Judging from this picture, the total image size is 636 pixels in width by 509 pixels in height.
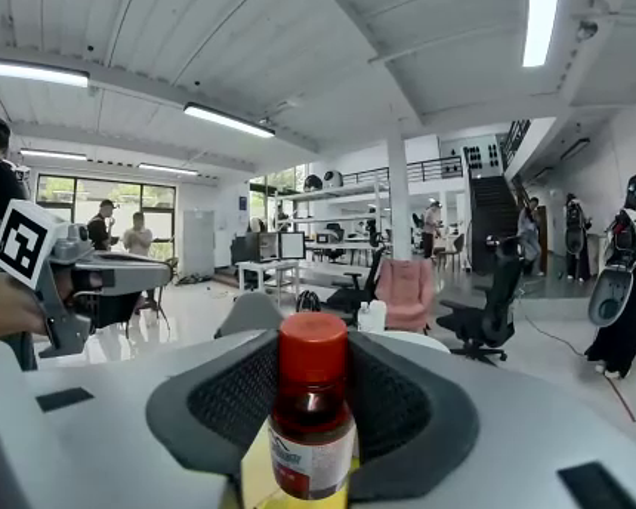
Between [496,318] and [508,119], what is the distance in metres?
2.563

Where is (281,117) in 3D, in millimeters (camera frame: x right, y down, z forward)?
(-535, -2008, 2908)

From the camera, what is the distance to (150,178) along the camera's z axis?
4.939 m

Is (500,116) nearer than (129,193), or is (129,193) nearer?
(500,116)

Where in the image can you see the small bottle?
(312, 429)

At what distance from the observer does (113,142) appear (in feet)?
9.134

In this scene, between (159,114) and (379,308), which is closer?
(379,308)

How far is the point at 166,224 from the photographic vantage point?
5445mm

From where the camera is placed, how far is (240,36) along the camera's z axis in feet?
4.360

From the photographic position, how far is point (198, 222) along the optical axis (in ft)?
18.606

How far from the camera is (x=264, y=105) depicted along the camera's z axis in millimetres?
2555

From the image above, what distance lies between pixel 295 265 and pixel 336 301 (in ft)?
4.205

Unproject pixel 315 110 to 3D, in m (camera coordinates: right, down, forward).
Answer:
(-0.024, -2.002, 2.736)

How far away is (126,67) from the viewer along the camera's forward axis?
1.367 meters

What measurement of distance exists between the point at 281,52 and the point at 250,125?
100.3cm

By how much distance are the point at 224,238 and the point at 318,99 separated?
4.877 meters

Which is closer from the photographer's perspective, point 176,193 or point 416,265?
point 416,265

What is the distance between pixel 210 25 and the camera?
1157 millimetres
